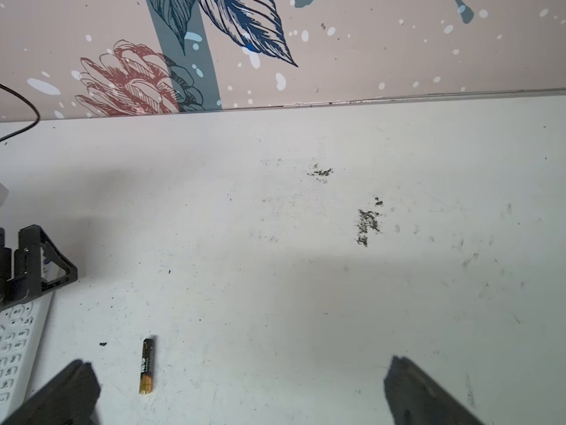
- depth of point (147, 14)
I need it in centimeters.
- The depth is 44.6 cm.
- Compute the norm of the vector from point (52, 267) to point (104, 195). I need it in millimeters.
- Looks like 153 mm.
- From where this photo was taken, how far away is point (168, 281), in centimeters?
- Roughly 33.0 cm from the viewpoint.
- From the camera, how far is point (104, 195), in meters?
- Point (104, 195) sits about 0.416 m away.
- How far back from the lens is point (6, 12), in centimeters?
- It's about 44.4 cm away.
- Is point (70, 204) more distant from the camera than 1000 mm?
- No
